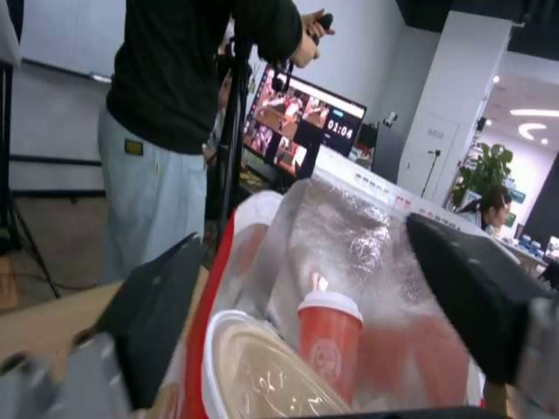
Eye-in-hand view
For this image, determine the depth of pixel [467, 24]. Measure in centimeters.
383.5 centimeters
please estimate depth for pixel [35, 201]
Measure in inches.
81.0 inches
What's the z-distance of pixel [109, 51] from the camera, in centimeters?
214.1 centimeters
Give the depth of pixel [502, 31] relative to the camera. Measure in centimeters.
365.6 centimeters
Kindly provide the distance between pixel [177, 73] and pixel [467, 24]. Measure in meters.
4.532 meters
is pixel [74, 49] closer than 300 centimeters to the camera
Yes
